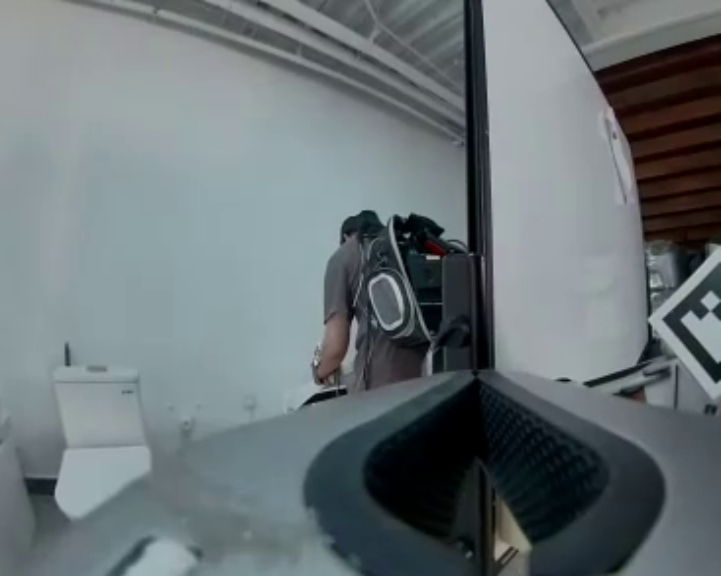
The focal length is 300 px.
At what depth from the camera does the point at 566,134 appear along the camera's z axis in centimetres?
33.5

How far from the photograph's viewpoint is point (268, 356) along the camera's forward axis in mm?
1793

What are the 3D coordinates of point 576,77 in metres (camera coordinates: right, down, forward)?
(0.427, -0.430, 0.397)

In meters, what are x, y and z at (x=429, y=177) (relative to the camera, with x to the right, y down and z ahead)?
(0.562, -0.941, 2.387)

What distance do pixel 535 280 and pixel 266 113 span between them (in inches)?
75.95

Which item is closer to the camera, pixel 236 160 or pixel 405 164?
pixel 236 160

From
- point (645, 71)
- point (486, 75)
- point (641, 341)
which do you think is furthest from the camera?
point (645, 71)

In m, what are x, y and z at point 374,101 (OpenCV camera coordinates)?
(0.033, -1.441, 2.057)

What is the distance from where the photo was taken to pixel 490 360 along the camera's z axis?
22.3cm

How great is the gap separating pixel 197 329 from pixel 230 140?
1026mm

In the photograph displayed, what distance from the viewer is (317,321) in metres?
1.956

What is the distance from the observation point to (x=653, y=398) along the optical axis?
0.133 m

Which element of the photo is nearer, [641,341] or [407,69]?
[641,341]

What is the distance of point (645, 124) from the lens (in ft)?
4.393

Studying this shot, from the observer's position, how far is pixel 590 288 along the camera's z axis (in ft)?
1.239

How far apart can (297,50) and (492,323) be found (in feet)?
6.890

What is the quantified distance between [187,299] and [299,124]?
121.8 cm

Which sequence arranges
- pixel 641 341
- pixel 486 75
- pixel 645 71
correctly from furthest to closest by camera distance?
pixel 645 71, pixel 641 341, pixel 486 75

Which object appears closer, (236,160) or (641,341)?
(641,341)

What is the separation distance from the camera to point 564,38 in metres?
0.373

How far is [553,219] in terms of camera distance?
0.295m

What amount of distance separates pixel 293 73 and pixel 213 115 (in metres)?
0.624

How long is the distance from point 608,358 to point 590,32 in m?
1.956
